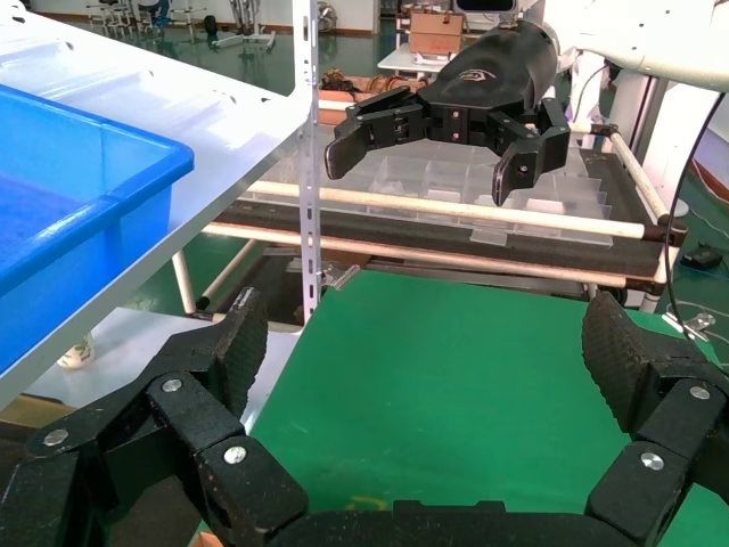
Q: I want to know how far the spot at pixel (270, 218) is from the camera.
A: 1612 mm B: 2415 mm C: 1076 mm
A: C
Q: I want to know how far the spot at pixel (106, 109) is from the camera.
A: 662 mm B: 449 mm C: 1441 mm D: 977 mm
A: A
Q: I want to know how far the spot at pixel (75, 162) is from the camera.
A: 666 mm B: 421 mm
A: B
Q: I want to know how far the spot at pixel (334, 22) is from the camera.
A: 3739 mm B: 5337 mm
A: B
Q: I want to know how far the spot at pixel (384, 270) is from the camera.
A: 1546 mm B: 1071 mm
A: B
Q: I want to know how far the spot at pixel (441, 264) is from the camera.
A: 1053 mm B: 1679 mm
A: A
